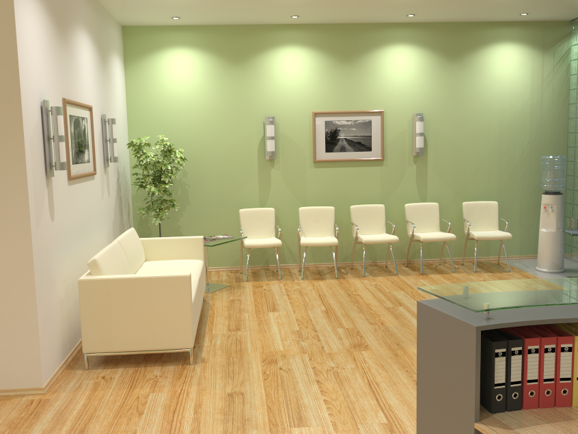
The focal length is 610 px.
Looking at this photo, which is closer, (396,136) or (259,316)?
(259,316)

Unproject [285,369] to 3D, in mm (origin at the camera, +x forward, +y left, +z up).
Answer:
(4731, 30, -1191)

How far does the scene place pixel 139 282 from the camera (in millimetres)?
4738

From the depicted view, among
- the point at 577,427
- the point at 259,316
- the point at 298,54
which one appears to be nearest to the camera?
the point at 577,427

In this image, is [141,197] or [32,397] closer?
[32,397]

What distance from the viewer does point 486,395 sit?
92.6 inches

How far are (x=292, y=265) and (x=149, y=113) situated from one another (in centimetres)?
288

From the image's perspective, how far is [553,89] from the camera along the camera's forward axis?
862cm

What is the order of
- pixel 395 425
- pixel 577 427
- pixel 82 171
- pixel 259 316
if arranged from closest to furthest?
pixel 577 427 → pixel 395 425 → pixel 82 171 → pixel 259 316

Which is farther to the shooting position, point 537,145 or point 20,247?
point 537,145

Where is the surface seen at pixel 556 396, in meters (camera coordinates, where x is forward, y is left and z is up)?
(2.36, -1.03, -0.69)

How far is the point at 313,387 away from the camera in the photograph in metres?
4.37

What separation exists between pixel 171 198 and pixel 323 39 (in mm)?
3001

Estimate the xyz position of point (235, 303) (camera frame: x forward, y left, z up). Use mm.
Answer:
(6742, 599, -960)

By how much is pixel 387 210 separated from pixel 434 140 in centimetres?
118

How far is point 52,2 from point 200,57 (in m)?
3.35

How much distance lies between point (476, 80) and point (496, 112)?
0.53m

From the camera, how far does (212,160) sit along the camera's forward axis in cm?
831

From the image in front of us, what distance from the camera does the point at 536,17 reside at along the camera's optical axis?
8227 millimetres

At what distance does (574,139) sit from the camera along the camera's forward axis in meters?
8.51

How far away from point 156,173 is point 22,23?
3.65 m

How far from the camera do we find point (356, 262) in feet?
28.4

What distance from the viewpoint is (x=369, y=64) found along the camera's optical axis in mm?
8351
